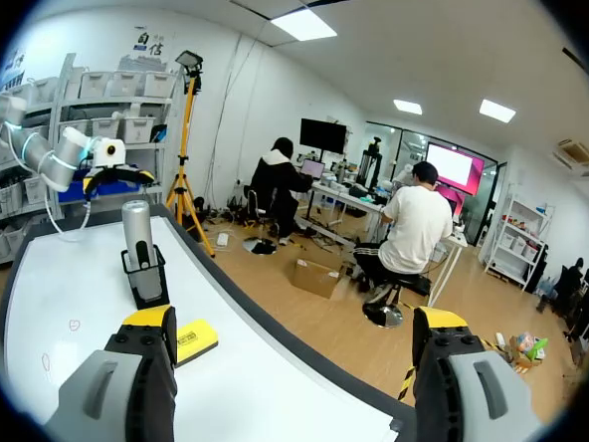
Query: Please tell me the depth of pixel (246, 54) as seen from the camera. Answer in a sentence.
Result: The distance between the lens and pixel (246, 54) is 2.17 metres.
Query: Estimate the distance from the camera to pixel (159, 98). Answer in a sentence.
Result: From where the picture was taken, pixel (159, 98) is about 1.33 metres away.
Query: Please identify which of pixel (194, 165) and pixel (283, 378) is nearest the camera. Answer in a sentence.
Result: Of pixel (194, 165) and pixel (283, 378), the camera is closer to pixel (283, 378).
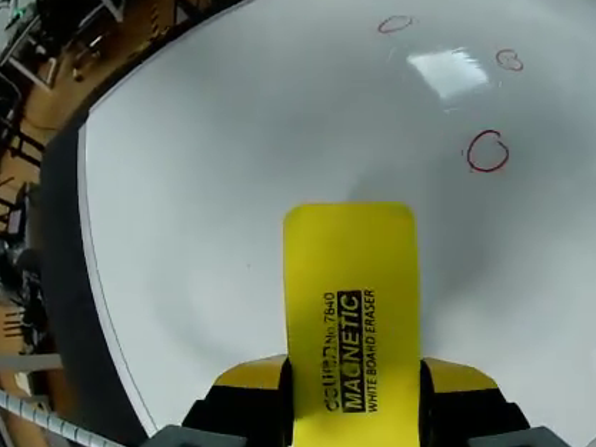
Query: Please tell me the depth of pixel (586, 203) as seen from the camera. Answer in a sentence.
Result: The distance between the lens and pixel (586, 203) is 0.15 metres.
Query: Estimate the distance from the camera to pixel (292, 386). Answer in a sentence.
Result: From where the picture was taken, pixel (292, 386) is about 0.09 metres away.
Query: Please identify which of pixel (302, 380) and pixel (572, 69) is nearest the camera. Answer in a sentence.
Result: Of pixel (302, 380) and pixel (572, 69), the camera is closer to pixel (302, 380).
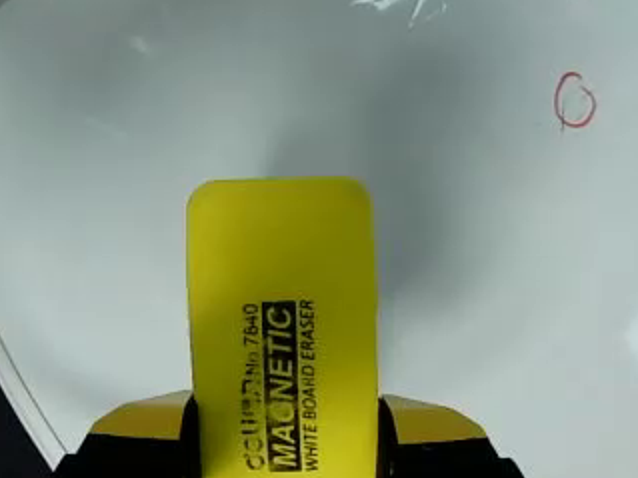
Query: Please tell me the depth of pixel (223, 309) as seen from the camera. Answer in a sentence.
Result: The distance between the lens and pixel (223, 309) is 0.10 metres.
Query: Estimate the distance from the camera to pixel (385, 191). Answer in a sentence.
Result: From where the picture was taken, pixel (385, 191) is about 0.20 metres away.
Query: Please identify which of pixel (311, 239) and pixel (583, 339) is nearest the camera. Answer in a sentence.
Result: Of pixel (311, 239) and pixel (583, 339), the camera is closer to pixel (311, 239).
